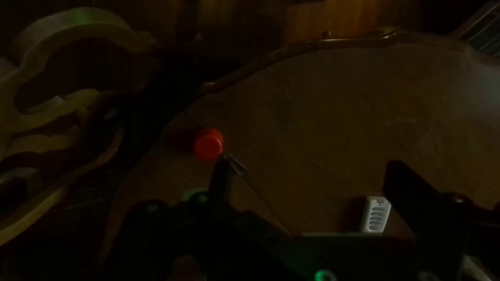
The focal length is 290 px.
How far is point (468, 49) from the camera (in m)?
0.50
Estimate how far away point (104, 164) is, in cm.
77.4
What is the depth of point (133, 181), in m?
0.58
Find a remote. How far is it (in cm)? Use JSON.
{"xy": [377, 207], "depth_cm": 59.5}
